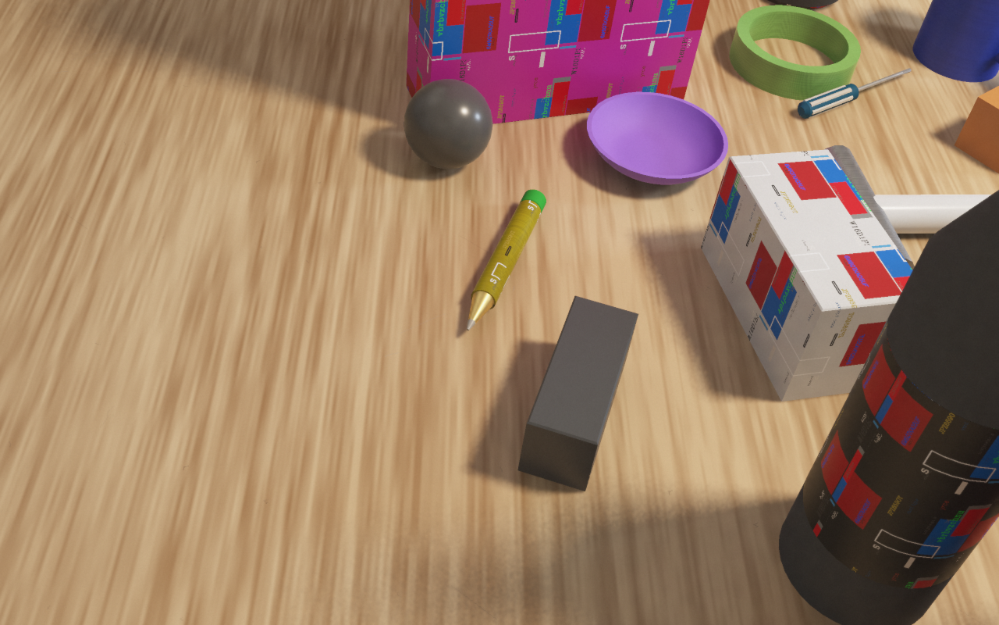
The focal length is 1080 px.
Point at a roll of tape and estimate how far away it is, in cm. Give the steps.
Location: (798, 30)
Endpoints: (734, 35), (854, 70)
Apparent span = sqrt((854 - 734)^2 + (70 - 35)^2) = 125 px
Physical span ≈ 9.1 cm
Depth = focal length * physical span / apparent span = 1080 * 9.1 / 125 = 78.6 cm
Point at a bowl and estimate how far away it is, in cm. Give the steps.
Location: (656, 137)
Endpoints: (590, 138), (727, 138)
Apparent span = 727 - 590 = 137 px
Physical span ≈ 9.2 cm
Depth = focal length * physical span / apparent span = 1080 * 9.2 / 137 = 72.5 cm
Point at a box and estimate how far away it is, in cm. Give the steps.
Location: (803, 268)
Endpoints: (731, 305), (881, 226)
Apparent span = sqrt((881 - 731)^2 + (305 - 226)^2) = 170 px
Physical span ≈ 9.4 cm
Depth = focal length * physical span / apparent span = 1080 * 9.4 / 170 = 59.7 cm
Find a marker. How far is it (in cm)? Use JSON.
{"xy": [506, 255], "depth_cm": 63.2}
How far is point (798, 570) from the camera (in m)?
0.506
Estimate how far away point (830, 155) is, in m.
0.634
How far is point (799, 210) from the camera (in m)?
0.596
